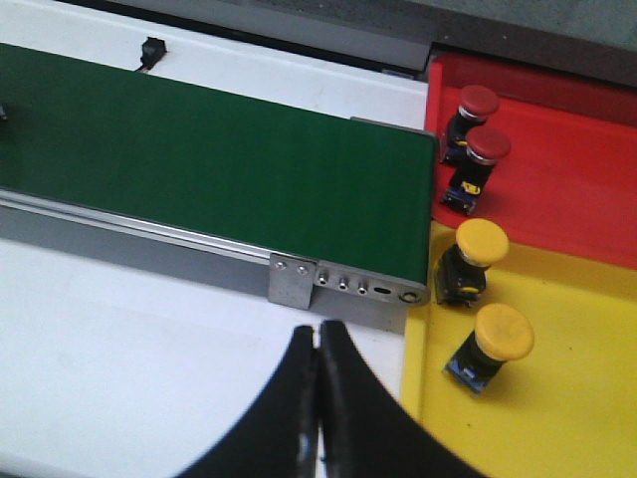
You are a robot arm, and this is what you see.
(1) Say how far pixel column 597, row 332 is from pixel column 76, row 333. [cm] A rough figure will do.
Solution: 40 cm
(2) Compute the depth of pixel column 249, row 288 in camera coordinates. [cm] A rough figure will do.
Solution: 40 cm
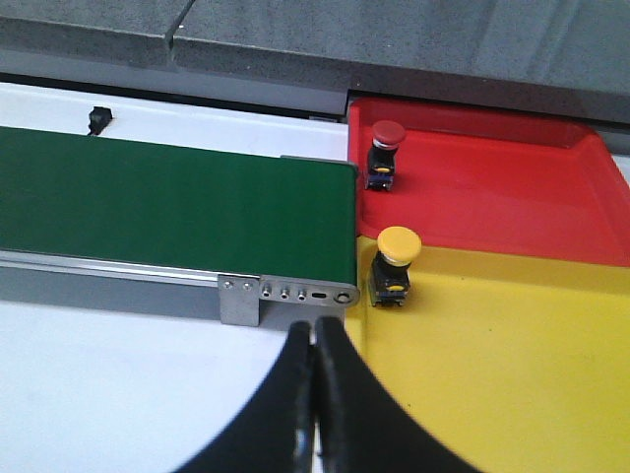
(3) Say how far pixel column 386, row 47 is from pixel column 266, row 195. [cm] A rough figure will do.
Solution: 29 cm
(4) Compute the depth of pixel column 64, row 357 in camera coordinates. [cm] A rough figure will do.
Solution: 39 cm
